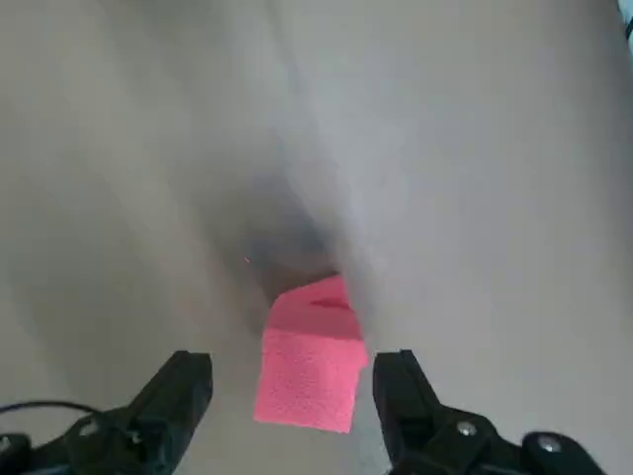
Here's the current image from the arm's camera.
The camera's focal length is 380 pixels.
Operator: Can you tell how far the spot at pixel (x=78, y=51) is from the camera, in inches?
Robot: approx. 12.6 inches
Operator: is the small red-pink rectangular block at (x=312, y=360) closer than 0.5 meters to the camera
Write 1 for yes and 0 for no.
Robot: 1
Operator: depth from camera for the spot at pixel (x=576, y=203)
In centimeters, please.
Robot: approx. 33.6 centimeters
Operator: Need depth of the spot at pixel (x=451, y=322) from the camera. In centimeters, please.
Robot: approx. 35.0 centimeters
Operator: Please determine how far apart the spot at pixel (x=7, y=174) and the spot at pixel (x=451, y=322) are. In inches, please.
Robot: approx. 16.4 inches
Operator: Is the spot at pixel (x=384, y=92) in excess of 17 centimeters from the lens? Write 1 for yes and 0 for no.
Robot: 1
